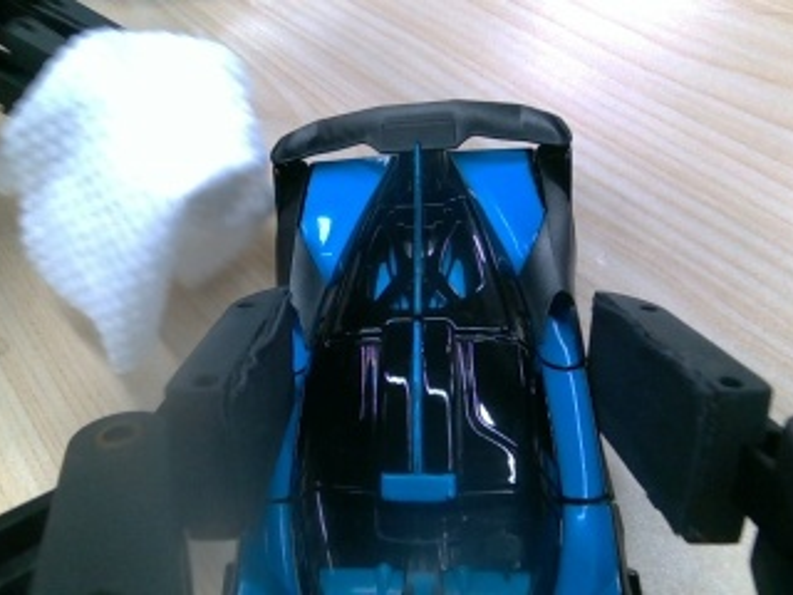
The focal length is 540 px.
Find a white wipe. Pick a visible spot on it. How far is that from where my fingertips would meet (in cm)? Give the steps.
Where the fingertips would meet: at (435, 328), depth ≈ 11.2 cm
White wipe: at (130, 157), depth ≈ 10.8 cm
Ahead = object depth − fingertip depth = 10.8 − 11.2 = -0.4 cm
Right of the fingertips ≈ -6.2 cm
Down from the fingertips ≈ -3.5 cm
Straight-line distance = √(ahead² + right² + down²) = √((-0.4)² + (-6.2)² + (-3.5)²) = 7.1 cm
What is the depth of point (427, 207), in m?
0.113
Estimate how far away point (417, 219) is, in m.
0.110
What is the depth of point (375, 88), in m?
0.184
